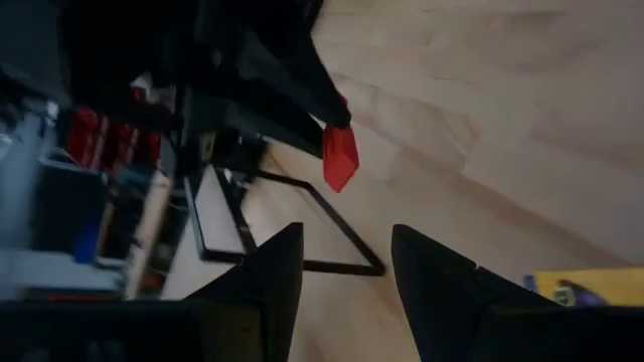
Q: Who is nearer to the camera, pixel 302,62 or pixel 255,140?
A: Pixel 302,62.
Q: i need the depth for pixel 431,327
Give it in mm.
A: Roughly 79 millimeters from the viewpoint.
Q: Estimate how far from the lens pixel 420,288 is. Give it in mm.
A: 84 millimeters from the camera.
